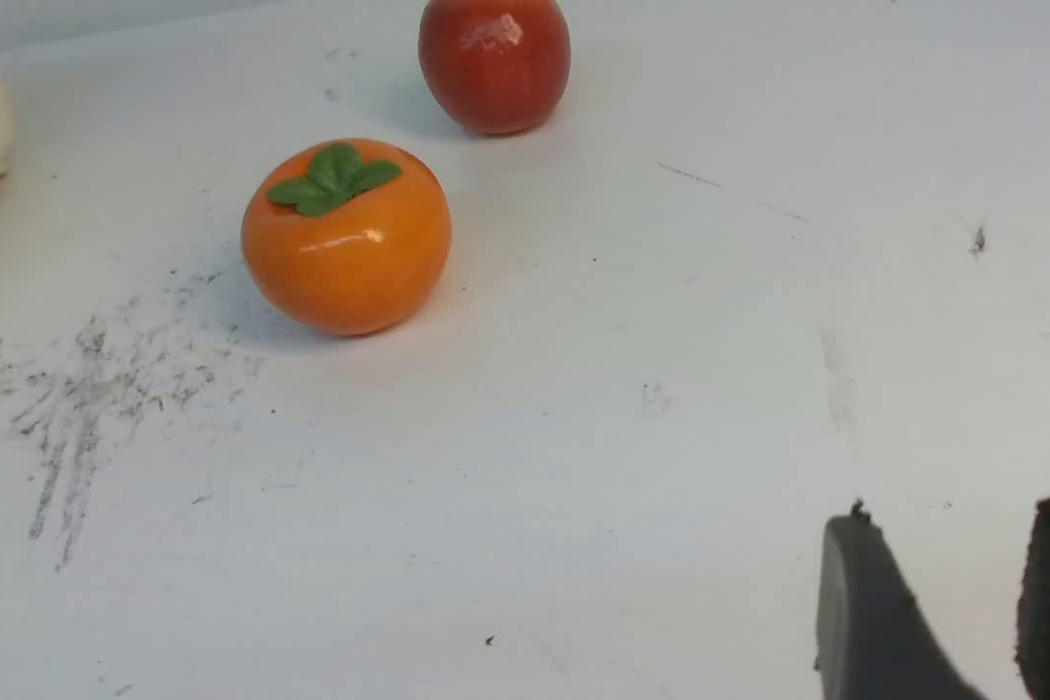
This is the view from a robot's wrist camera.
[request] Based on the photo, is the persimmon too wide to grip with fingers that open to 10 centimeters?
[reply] No.
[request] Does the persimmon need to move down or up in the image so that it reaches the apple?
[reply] Up.
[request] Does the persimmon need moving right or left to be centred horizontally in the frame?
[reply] Right.
